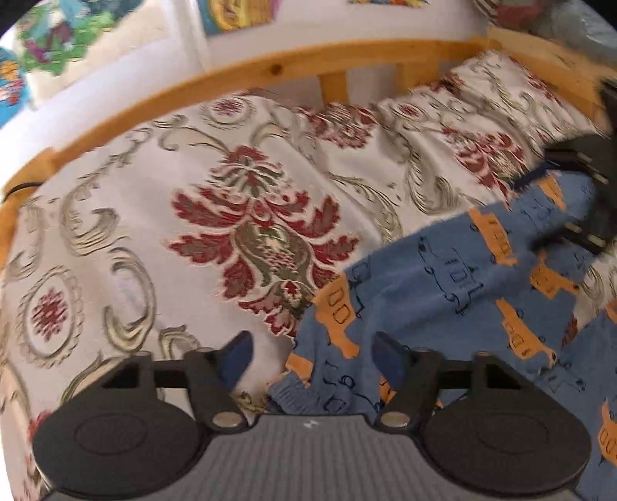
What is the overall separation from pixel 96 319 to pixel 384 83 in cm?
60.4

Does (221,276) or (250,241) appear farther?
(250,241)

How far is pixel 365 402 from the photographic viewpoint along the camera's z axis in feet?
0.561

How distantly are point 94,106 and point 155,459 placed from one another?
515 mm

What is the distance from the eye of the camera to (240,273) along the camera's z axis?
203 millimetres

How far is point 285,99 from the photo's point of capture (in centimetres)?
40.5

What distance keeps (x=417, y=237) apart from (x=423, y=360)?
0.196m

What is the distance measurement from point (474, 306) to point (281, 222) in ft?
0.648

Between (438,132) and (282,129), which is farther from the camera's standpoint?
(438,132)

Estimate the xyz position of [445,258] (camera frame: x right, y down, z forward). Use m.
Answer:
(0.131, -0.009, 0.260)

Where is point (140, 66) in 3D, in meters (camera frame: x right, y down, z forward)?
(-0.275, -0.323, 0.313)

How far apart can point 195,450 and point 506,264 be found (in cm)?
31.0

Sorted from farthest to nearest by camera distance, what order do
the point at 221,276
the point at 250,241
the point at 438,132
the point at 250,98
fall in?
the point at 438,132, the point at 250,98, the point at 250,241, the point at 221,276

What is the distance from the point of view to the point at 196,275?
0.186 meters

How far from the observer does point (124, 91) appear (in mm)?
323

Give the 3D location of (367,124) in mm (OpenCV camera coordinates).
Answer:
(86, -222, 399)

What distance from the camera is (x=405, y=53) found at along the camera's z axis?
446 mm

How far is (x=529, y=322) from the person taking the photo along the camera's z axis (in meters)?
0.225

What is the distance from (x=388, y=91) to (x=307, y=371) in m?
0.565

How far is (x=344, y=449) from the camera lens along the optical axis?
5.0 centimetres

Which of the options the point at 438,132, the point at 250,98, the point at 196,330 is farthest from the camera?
the point at 438,132

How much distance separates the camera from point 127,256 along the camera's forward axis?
0.556ft

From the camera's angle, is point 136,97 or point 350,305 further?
point 136,97
